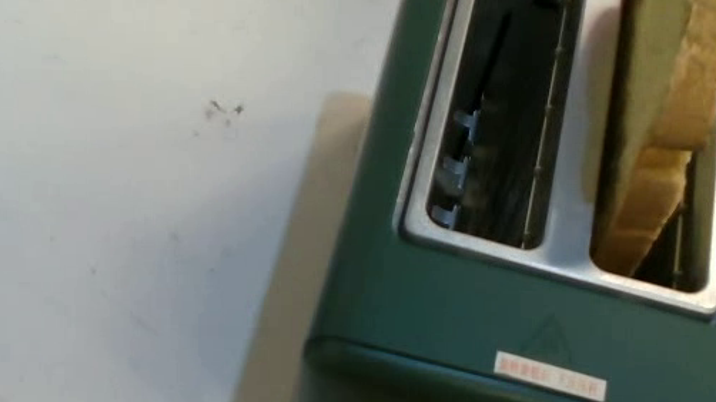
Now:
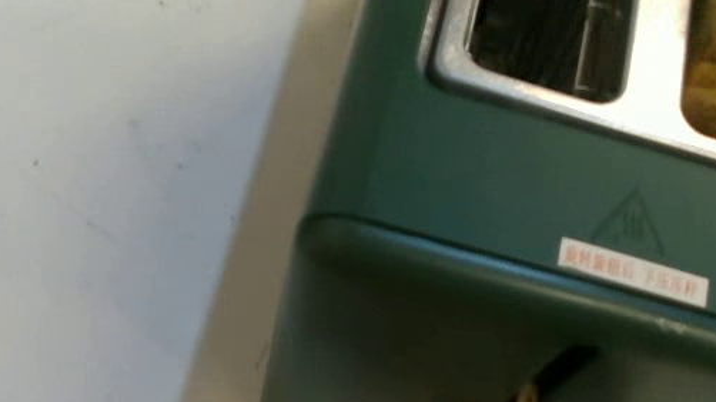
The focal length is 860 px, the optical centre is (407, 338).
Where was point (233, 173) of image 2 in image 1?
[255, 274]
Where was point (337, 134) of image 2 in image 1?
[333, 277]
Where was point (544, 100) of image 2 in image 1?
[485, 249]
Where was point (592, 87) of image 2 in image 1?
[528, 231]
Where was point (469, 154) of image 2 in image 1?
[429, 291]
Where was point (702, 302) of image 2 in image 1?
[601, 398]
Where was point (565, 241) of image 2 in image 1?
[499, 354]
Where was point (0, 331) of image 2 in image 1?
out of view
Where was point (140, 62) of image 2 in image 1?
[179, 183]
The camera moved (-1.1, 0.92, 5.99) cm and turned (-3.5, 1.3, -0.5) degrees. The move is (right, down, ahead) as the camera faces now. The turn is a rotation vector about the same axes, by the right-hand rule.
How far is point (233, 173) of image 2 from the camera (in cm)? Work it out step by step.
In image 1: (255, 274)
Lens distortion: small
Without the rotation = (255, 274) rotated by (3.5, -1.3, 0.5) degrees = (235, 219)
Disparity in y = 219 - 173 = 46 px
Pixels from centre = 219 - 338 = -119 px
Depth = (focal length · move down - pixels from centre · move ahead) / disparity = (860 · 0.92 - (-119) · 5.99) / 46 = (791.2 - (-712.81)) / 46 = 1504.01 / 46 = 32.7 cm
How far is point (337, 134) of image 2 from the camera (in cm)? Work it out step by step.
In image 1: (333, 277)
Lens distortion: small
Without the rotation = (333, 277) rotated by (3.5, -1.3, 0.5) degrees = (314, 223)
Disparity in y = 223 - 134 = 89 px
Pixels from centre = 223 - 338 = -115 px
Depth = (focal length · move down - pixels from centre · move ahead) / disparity = (860 · 0.92 - (-115) · 5.99) / 89 = (791.2 - (-688.85)) / 89 = 1480.05 / 89 = 16.6 cm
